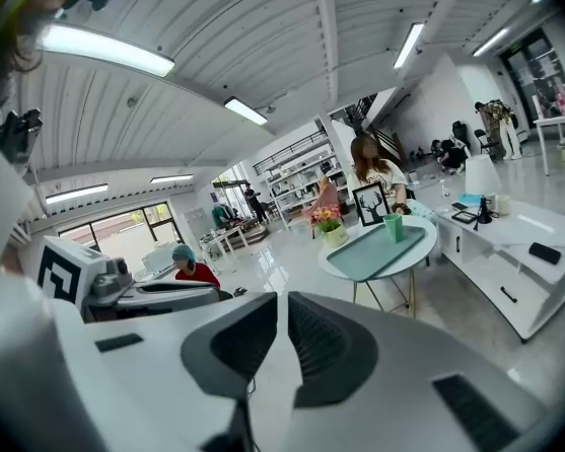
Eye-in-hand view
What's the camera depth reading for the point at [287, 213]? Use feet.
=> 13.2 feet
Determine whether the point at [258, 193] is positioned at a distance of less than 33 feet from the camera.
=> yes
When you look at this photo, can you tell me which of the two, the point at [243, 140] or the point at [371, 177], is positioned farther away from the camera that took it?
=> the point at [243, 140]
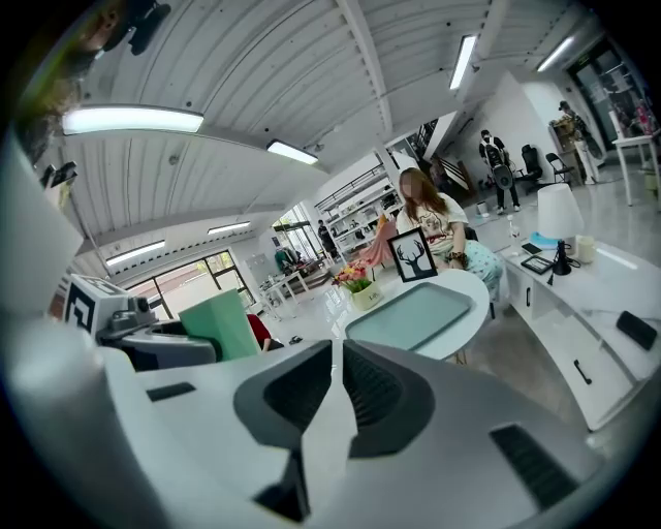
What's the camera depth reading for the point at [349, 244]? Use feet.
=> 12.4 feet
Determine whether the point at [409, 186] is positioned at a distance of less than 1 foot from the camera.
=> no
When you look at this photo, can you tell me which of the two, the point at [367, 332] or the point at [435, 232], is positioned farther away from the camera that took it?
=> the point at [435, 232]
